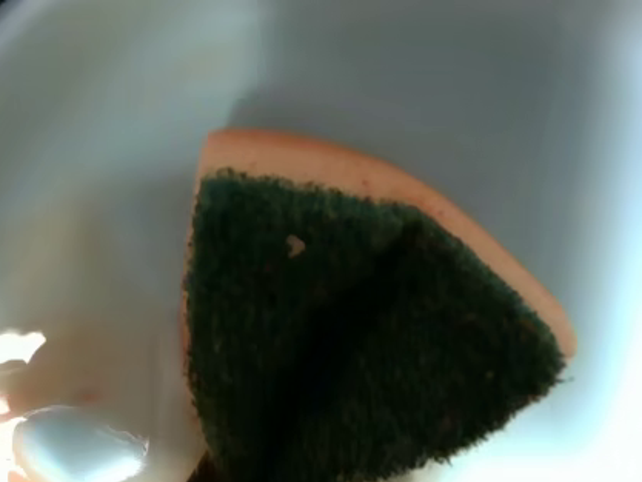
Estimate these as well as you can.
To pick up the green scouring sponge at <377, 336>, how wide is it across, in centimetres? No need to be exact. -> I'd put it at 7 centimetres.
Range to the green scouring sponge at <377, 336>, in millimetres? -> I'd say 103 millimetres.
